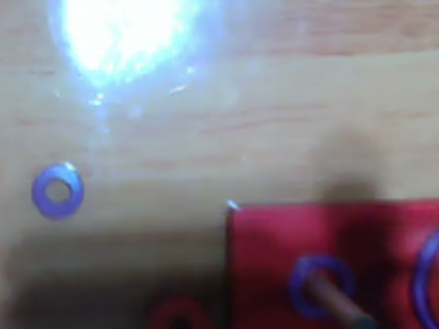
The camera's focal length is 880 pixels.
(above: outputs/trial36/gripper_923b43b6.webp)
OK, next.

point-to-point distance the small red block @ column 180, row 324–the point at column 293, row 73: 10.3 cm
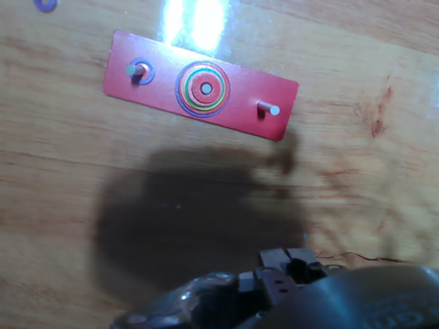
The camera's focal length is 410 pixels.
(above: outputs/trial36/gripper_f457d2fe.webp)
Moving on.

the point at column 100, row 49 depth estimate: 38.7 cm
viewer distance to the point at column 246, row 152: 41.8 cm
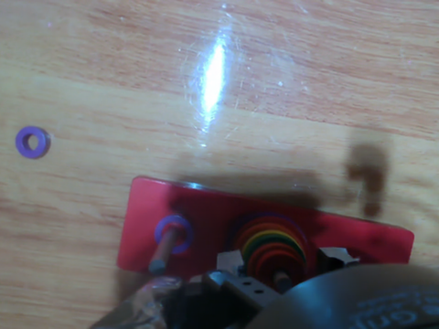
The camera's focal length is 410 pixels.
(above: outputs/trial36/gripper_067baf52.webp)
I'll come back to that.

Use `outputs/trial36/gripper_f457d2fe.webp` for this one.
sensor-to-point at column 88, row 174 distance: 40.9 cm
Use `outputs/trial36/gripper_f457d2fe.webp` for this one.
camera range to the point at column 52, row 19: 37.8 cm
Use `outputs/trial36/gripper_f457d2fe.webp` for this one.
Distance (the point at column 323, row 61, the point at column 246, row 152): 11.6 cm
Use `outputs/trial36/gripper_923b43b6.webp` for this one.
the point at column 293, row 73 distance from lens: 33.5 cm
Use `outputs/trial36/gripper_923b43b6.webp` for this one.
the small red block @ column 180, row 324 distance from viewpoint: 33.6 cm
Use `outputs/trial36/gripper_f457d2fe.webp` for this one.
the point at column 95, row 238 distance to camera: 42.2 cm
